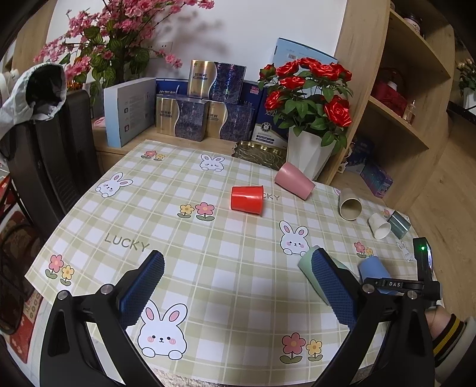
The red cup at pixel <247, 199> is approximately 6.7 cm in width.
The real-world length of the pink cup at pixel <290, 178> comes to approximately 10.5 cm.
